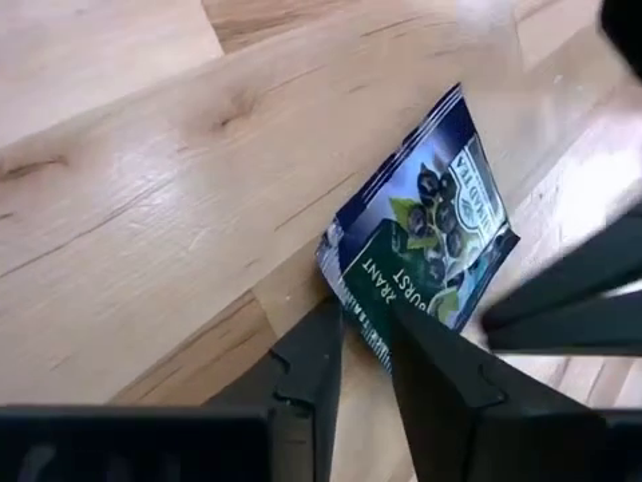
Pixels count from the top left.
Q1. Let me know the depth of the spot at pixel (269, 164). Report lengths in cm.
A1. about 7.2 centimetres

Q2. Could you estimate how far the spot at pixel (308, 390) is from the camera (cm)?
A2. about 6.1 centimetres

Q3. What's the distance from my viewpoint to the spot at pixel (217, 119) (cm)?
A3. about 6.5 centimetres

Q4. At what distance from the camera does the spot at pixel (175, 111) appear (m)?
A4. about 0.061 metres

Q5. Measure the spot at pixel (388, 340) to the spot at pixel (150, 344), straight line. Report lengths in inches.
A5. about 2.1 inches

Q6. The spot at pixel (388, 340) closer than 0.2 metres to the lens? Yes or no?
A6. yes

